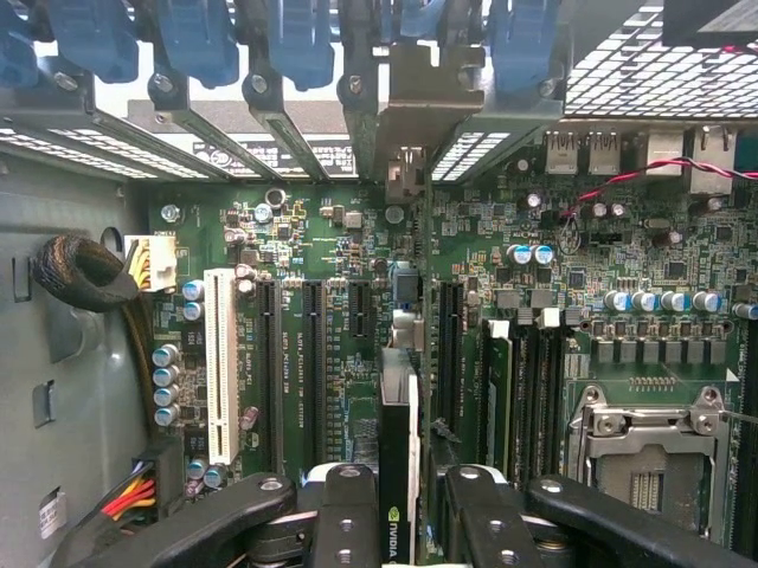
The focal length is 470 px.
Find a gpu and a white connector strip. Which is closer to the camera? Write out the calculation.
Gpu: pixel (399, 475), depth ≈ 12.0 cm
White connector strip: pixel (219, 361), depth ≈ 20.4 cm
Comparison: 12.0 < 20.4
Answer: gpu
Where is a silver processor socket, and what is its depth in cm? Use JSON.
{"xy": [646, 454], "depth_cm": 21.6}
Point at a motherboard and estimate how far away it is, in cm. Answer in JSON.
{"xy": [357, 237], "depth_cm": 21.0}
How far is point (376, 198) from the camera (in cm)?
20.8
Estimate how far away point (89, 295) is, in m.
0.15
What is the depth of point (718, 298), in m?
0.21
